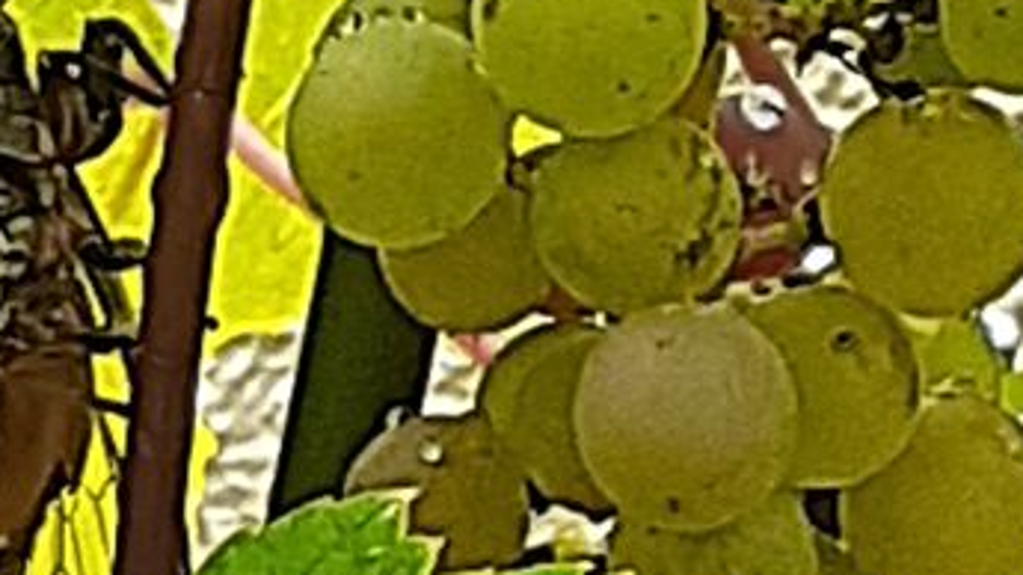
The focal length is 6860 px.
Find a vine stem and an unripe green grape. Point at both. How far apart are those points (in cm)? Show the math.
Vine stem: pixel (203, 134), depth ~ 46.3 cm
Unripe green grape: pixel (398, 131), depth ~ 43.8 cm
Gap in the image plane ~ 1.3 cm
Depth gap = 46.3 - 43.8 = 2.5 cm
Straight-line distance = sqrt(gap in the image plane**2 + depth gap**2) = sqrt(1.3**2 + 2.5**2) = 2.8 cm
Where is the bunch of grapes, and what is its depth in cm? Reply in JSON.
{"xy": [831, 573], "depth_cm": 45.7}
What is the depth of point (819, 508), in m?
0.459
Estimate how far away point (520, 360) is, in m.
0.450
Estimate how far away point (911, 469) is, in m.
0.458
